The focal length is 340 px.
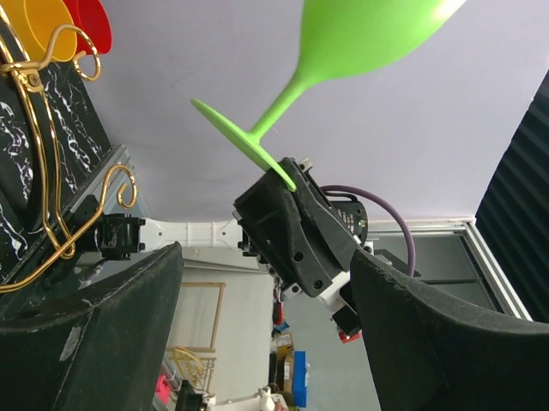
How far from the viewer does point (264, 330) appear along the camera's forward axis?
7.993 feet

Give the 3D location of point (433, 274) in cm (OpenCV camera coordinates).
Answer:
(157.9, 63.8, 318.7)

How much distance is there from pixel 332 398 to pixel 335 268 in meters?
2.764

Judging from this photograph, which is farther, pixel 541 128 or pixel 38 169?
pixel 541 128

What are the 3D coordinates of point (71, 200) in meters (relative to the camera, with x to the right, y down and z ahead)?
(-0.391, -0.014, 0.662)

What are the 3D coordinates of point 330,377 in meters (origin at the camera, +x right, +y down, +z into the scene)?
(0.506, 1.376, 2.704)

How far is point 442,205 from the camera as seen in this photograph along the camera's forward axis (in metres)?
0.914

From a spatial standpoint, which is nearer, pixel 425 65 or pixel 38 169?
pixel 38 169

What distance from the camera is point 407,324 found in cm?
8.5

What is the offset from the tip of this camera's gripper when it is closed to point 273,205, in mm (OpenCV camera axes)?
(5, -20, 93)

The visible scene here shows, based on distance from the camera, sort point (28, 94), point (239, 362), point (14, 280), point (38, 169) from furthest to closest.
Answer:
point (239, 362) → point (14, 280) → point (38, 169) → point (28, 94)

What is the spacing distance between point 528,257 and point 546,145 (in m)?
0.862

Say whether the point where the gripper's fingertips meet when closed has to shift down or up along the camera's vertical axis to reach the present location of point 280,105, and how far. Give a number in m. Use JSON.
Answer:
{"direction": "up", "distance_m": 0.076}

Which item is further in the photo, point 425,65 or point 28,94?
point 425,65

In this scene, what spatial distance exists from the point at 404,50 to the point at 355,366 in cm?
300.1

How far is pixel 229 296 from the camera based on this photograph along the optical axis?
2.621 m

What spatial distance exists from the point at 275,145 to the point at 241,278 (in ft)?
6.734

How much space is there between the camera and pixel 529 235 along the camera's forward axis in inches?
101.84

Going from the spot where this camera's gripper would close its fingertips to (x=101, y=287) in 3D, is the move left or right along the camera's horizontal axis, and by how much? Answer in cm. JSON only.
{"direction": "left", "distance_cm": 4.4}

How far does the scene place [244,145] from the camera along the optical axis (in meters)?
0.184

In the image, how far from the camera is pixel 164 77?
2.380 feet

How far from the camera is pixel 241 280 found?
271.4 cm

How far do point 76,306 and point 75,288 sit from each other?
68.8 centimetres

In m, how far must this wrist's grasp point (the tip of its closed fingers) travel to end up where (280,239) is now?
0.121

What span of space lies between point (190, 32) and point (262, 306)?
2194 millimetres

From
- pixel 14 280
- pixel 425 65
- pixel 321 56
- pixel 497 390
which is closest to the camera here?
pixel 497 390

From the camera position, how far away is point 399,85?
69.3 cm
